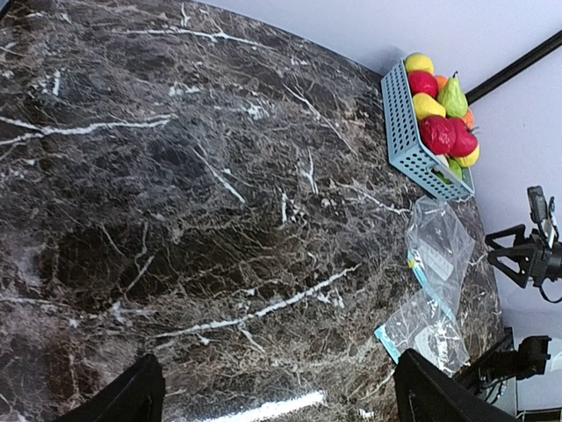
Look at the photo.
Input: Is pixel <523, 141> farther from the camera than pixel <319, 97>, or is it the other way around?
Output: pixel <523, 141>
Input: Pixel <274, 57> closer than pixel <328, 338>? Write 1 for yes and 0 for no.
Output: 0
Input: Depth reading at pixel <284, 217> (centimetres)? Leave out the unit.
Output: 36.4
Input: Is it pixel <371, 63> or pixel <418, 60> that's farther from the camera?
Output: pixel <371, 63>
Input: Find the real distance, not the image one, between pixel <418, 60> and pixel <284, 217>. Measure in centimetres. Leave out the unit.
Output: 48.8
